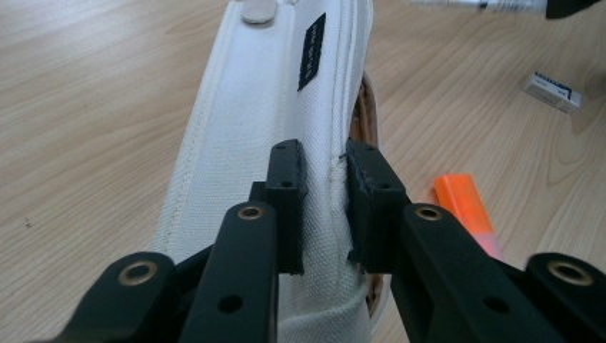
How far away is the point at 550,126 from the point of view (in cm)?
25.8

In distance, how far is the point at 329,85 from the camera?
0.434 ft

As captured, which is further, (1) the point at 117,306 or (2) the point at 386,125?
(2) the point at 386,125

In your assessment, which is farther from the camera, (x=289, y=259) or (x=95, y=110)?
(x=95, y=110)

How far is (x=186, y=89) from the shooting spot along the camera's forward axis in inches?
8.50

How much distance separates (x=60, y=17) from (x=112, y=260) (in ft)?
0.639

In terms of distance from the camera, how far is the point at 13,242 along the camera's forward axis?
0.154 metres

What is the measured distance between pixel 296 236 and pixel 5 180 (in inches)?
7.08

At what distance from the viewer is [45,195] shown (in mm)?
167

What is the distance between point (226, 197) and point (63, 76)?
14.6 centimetres

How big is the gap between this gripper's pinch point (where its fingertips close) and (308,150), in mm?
14

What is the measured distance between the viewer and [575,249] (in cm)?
20.3

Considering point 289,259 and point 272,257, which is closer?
point 272,257

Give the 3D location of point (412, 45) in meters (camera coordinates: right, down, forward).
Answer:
(0.099, -0.115, 0.281)

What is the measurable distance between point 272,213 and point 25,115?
0.201 metres

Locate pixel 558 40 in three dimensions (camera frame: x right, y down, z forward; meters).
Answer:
(0.268, -0.138, 0.324)

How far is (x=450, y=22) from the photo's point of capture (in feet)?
1.013

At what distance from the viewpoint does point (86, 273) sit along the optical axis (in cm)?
15.2

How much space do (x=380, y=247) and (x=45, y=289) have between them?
0.160 m

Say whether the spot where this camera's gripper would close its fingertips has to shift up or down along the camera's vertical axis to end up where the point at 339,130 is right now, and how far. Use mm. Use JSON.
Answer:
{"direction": "up", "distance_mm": 18}

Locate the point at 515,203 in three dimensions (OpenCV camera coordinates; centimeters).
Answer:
(14.7, 2.2, 21.4)

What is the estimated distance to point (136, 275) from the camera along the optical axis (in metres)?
0.060

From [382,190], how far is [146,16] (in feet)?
0.833

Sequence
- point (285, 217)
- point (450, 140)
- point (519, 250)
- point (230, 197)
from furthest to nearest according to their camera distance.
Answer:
point (450, 140), point (519, 250), point (230, 197), point (285, 217)

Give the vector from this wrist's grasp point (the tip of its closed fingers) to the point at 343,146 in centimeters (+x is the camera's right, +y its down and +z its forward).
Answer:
(0.5, -1.1, 0.4)

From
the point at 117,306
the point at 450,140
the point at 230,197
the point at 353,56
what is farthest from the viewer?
the point at 450,140

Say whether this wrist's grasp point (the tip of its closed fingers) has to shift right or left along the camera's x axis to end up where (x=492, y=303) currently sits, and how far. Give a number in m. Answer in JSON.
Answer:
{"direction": "right", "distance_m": 0.022}
